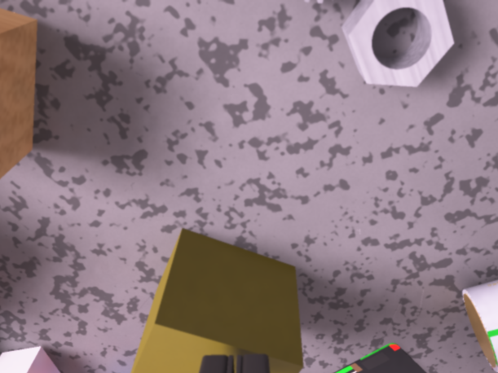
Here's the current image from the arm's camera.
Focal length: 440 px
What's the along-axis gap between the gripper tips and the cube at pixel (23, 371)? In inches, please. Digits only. 1.7
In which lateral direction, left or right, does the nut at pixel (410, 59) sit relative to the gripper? right
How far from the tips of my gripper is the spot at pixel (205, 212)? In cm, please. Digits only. 6.0
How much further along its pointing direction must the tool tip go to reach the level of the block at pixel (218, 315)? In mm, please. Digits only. 17
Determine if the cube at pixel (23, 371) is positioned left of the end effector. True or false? true
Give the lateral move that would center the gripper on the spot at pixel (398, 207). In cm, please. right by 5.9
